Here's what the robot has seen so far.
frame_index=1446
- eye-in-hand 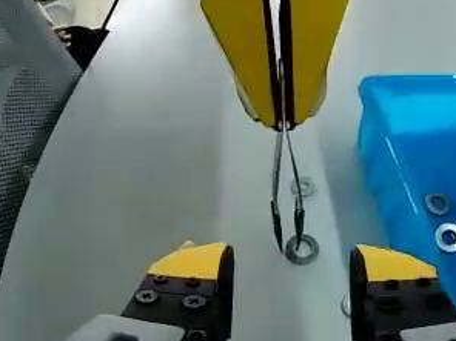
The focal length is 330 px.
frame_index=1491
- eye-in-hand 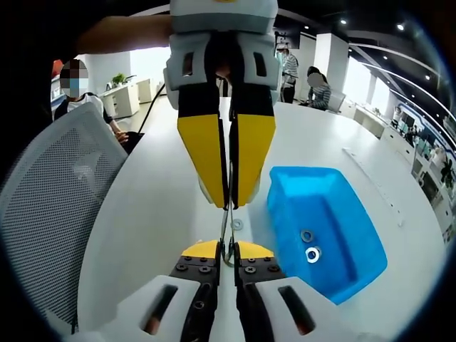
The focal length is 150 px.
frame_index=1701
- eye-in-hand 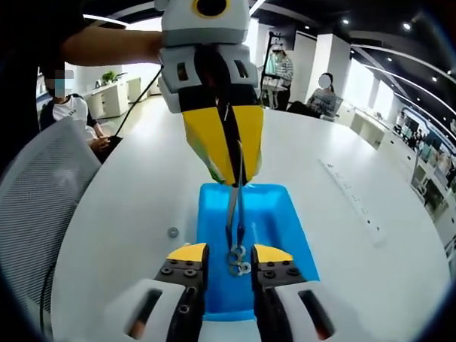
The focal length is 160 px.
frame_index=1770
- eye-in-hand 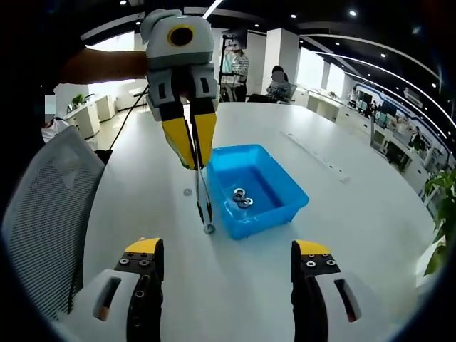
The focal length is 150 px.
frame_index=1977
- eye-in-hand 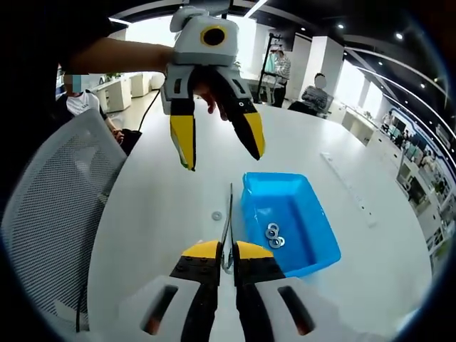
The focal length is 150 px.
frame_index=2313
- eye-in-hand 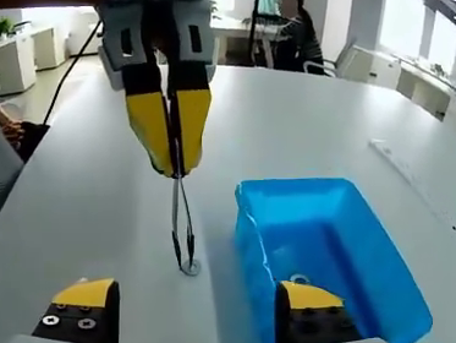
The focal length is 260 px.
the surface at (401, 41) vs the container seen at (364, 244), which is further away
the surface at (401, 41)
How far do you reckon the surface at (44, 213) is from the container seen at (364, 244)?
316 millimetres
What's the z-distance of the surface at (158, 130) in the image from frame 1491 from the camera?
364 millimetres
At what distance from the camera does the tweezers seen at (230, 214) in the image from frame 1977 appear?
238 millimetres
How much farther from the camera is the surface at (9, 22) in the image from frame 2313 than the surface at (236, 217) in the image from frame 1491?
1899 millimetres
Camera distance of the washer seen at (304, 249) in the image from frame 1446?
182 millimetres
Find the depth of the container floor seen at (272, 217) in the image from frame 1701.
233 millimetres
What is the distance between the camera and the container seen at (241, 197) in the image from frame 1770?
252 millimetres
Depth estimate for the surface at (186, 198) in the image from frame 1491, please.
202 millimetres
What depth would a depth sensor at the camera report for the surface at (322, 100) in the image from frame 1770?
2443 millimetres
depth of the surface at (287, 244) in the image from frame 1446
186 millimetres
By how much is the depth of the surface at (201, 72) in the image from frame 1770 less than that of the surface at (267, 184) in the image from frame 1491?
91 millimetres
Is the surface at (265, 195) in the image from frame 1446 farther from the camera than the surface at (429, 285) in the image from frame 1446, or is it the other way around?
the surface at (265, 195) in the image from frame 1446
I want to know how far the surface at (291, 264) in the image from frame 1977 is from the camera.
181 millimetres
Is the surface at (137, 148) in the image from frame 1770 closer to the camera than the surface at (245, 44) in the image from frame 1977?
yes
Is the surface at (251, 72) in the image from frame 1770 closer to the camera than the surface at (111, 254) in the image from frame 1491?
no
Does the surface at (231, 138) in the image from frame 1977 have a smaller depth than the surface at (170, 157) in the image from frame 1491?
no
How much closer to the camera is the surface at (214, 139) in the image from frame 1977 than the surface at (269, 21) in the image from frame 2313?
1440 millimetres
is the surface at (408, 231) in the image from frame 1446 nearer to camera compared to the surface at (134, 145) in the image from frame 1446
yes
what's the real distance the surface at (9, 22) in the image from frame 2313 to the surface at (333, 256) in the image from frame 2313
4095 millimetres
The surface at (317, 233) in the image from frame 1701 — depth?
216 millimetres
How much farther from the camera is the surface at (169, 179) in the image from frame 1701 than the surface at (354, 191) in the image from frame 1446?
84 millimetres
